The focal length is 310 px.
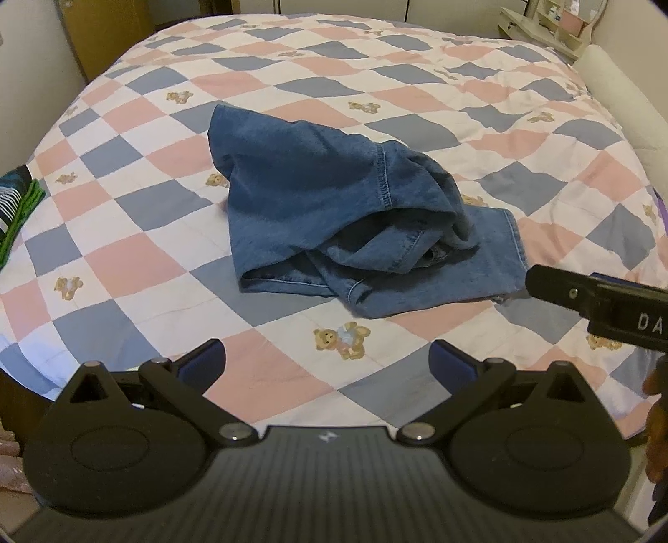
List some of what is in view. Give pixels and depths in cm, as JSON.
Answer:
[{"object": "quilt", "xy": [146, 259], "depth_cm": 44.9}]

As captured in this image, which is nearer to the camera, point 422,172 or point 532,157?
point 422,172

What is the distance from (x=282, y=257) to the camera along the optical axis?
449mm

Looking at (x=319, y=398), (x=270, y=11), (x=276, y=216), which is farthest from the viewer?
(x=270, y=11)

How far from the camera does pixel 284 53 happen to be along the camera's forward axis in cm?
81.1

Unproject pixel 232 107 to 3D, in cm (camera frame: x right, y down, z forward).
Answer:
(-14.2, -23.5, 39.1)

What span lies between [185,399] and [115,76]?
122.5cm

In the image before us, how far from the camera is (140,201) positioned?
0.508m

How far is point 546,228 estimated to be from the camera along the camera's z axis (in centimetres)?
49.8

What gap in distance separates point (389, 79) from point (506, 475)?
934 mm

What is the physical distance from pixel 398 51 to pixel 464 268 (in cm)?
87.4

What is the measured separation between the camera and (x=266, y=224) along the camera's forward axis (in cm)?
47.0

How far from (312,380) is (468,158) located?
563 millimetres

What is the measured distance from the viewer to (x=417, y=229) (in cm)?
41.4

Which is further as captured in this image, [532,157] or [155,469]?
[532,157]

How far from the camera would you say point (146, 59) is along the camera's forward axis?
2.656 ft

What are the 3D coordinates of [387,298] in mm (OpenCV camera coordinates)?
(81, 42, 419)

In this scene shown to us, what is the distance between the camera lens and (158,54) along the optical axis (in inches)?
32.32
